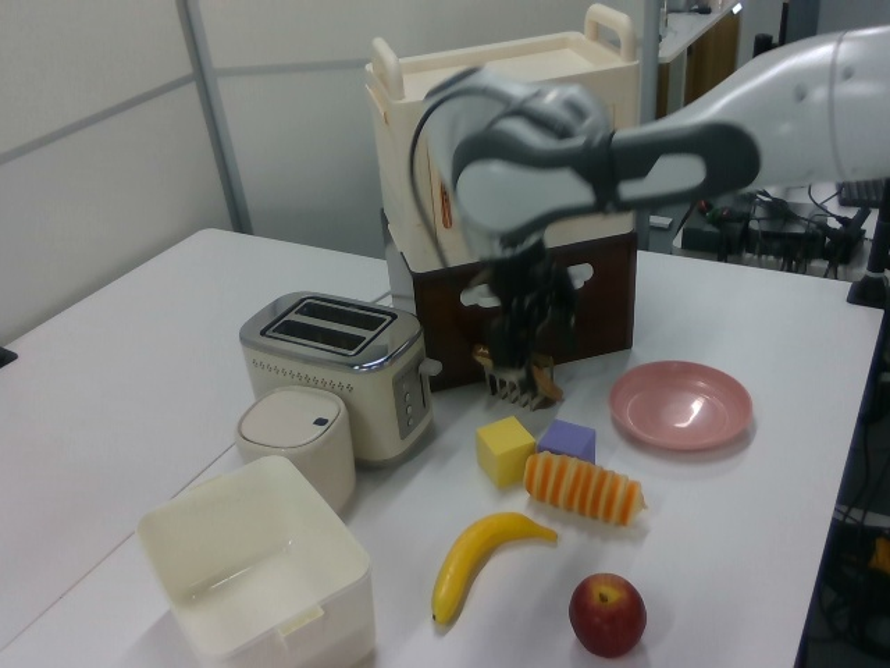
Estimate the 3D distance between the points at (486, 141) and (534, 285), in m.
0.221
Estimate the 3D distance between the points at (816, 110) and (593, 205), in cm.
17.6
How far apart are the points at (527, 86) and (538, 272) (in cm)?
19.3
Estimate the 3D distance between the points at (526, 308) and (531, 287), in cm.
3.4
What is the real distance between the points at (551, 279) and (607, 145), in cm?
26.0
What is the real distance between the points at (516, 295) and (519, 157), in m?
0.226
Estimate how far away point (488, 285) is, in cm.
91.1
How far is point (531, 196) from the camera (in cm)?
70.0
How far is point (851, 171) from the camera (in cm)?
62.1
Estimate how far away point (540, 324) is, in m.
0.937
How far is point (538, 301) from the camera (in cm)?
93.2
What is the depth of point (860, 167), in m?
0.614
